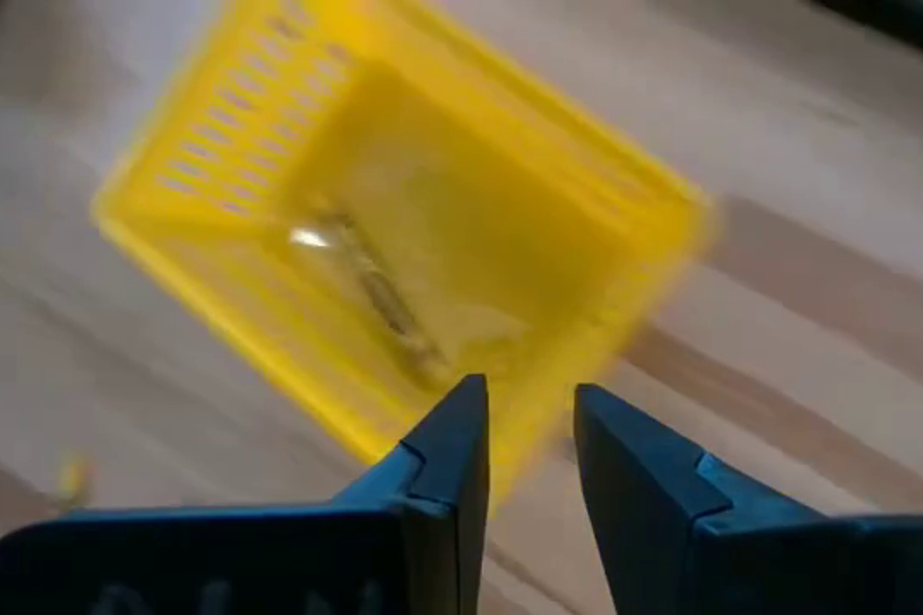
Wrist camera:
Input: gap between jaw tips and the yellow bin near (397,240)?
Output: 4.8 inches.
